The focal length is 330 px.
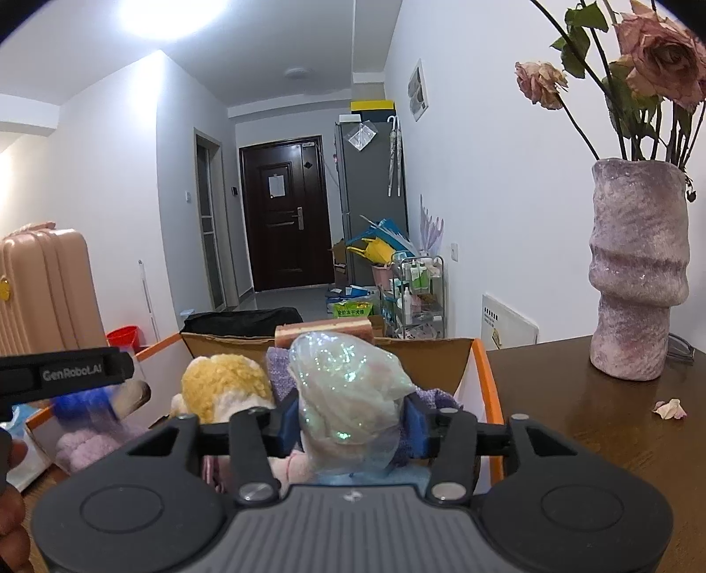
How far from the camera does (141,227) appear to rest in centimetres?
217.1

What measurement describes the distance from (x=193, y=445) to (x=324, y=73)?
161.21 inches

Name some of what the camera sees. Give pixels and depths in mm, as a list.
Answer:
- fluffy yellow plush (225,384): 180 mm
- brown wooden desk (587,410): 245 mm

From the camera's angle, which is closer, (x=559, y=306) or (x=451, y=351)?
(x=451, y=351)

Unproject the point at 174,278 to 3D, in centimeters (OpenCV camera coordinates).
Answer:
(-148.9, -32.6, 242.7)

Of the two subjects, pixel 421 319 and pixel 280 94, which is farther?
pixel 280 94

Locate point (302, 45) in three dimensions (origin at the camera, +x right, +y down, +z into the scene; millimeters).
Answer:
(-493, -2608, 2306)

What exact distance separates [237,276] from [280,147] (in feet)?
6.239

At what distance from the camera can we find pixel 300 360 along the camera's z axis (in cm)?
12.5

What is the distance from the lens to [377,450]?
0.120 meters

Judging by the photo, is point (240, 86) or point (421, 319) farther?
point (240, 86)

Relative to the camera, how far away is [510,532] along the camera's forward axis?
0.042m

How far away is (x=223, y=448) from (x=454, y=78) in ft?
5.214

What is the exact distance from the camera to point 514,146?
0.831 m

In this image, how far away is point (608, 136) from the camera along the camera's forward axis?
0.428 meters

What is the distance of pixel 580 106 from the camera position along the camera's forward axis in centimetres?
47.6

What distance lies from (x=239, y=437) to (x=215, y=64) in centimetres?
366.8

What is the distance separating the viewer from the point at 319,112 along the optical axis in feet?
12.627
